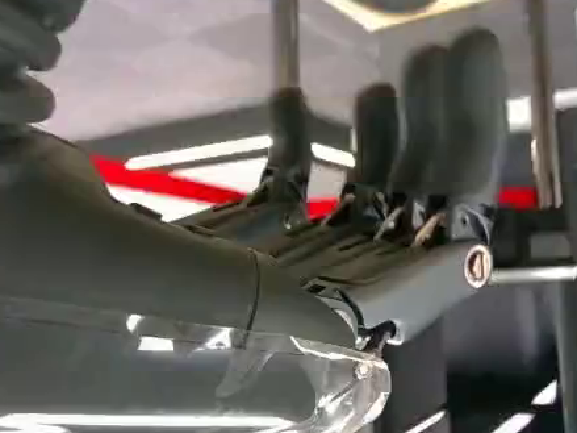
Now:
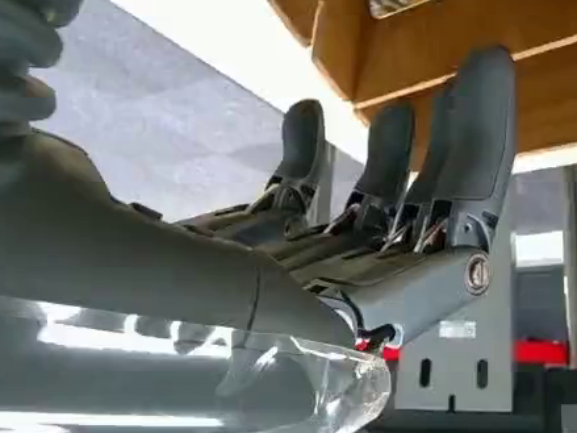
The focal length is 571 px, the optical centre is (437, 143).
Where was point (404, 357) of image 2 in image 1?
hidden
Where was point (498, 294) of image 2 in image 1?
hidden
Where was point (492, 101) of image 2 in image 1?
moved
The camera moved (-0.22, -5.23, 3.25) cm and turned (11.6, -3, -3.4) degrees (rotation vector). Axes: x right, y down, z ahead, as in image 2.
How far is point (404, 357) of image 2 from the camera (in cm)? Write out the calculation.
In image 1: hidden, so can't triangulate
Depth by eye ≈ 105.3 cm
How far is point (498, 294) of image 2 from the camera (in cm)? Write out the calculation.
In image 1: hidden, so can't triangulate
Depth by eye ≈ 109.5 cm
